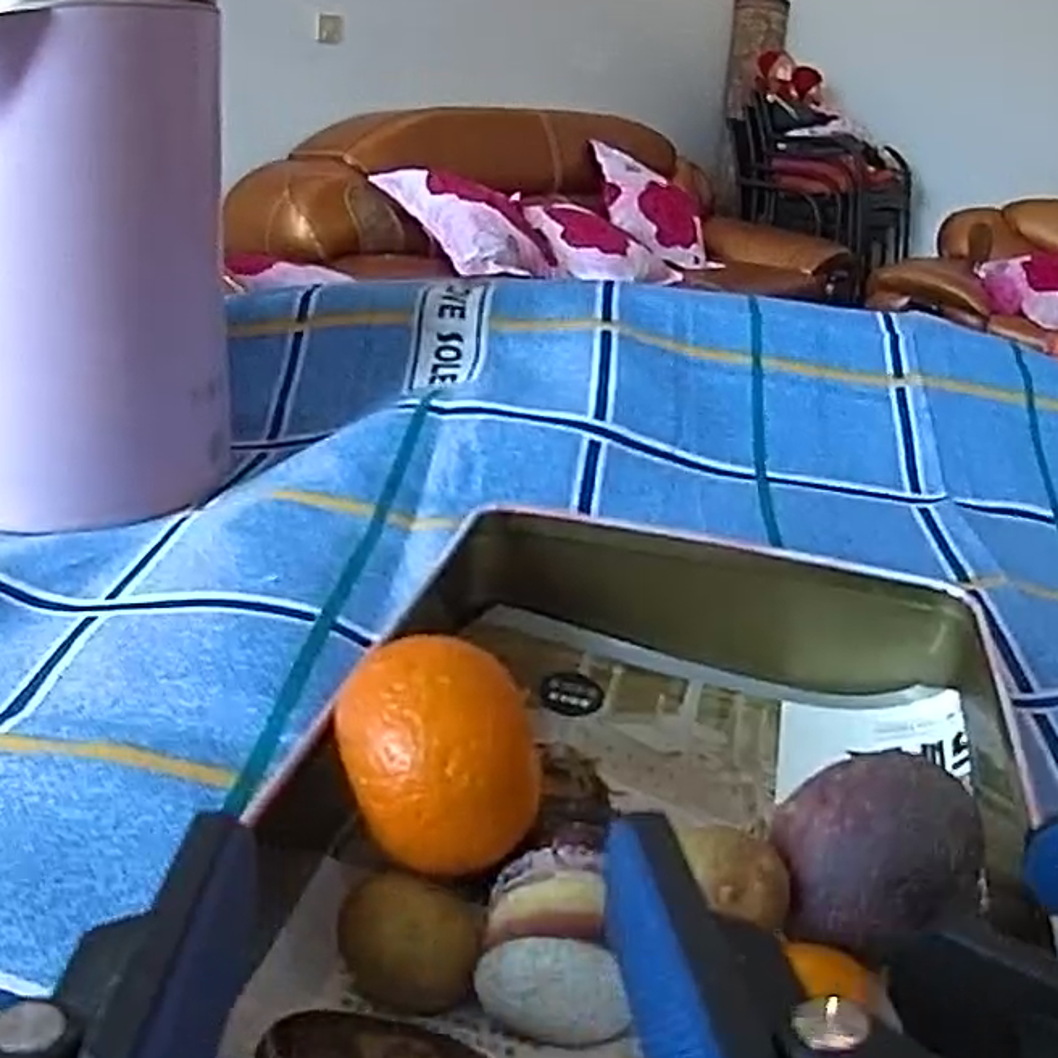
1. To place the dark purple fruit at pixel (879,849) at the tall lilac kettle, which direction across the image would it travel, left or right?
Left
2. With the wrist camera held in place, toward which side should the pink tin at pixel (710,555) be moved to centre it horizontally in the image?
Left
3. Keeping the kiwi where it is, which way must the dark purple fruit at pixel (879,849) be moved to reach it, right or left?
Left
